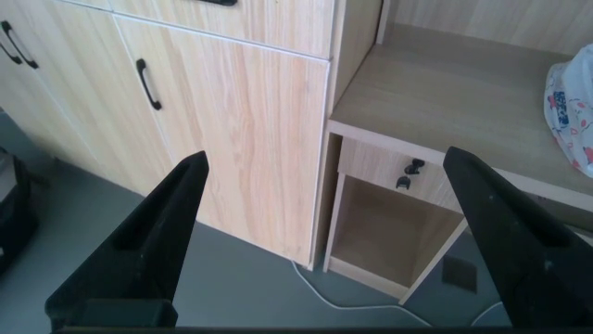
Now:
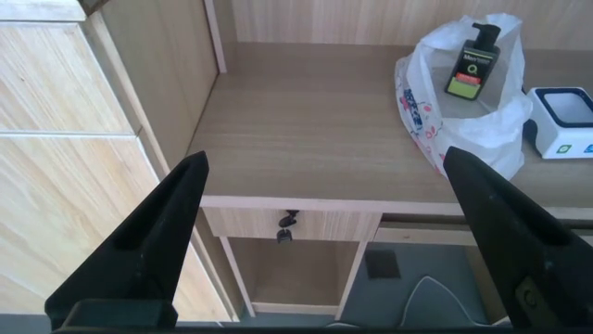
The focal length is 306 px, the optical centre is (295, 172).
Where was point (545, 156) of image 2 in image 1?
out of view
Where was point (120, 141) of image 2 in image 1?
[315, 63]
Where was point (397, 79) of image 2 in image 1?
[550, 79]
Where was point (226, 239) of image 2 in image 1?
[343, 178]
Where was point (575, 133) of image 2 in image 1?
out of view
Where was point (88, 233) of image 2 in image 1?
[246, 138]
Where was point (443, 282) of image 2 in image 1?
hidden
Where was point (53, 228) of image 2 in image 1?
[225, 128]
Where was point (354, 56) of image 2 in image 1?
[505, 54]
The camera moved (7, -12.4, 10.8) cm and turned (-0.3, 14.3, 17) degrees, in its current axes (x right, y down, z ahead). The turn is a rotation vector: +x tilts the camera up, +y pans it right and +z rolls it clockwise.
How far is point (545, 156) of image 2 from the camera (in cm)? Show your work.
Match in image 1: out of view, so can't triangulate
Depth by eye ≈ 49.3 cm
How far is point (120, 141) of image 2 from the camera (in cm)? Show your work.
Match in image 1: (315, 63)
Lens distortion: small
Corrected for the turn = (315, 63) rotated by (0.3, -14.3, -17) degrees = (205, 68)
Parallax in x = 205 − 120 = 85 px
Pixels from centre = 205 − 295 = -90 px
Depth = (focal length × move right − pixels from centre × move ahead) / parallax = (306 × 7 − (-90) × 10.8) / 85 = (2142 − (-972)) / 85 = 3114 / 85 = 36.6 cm
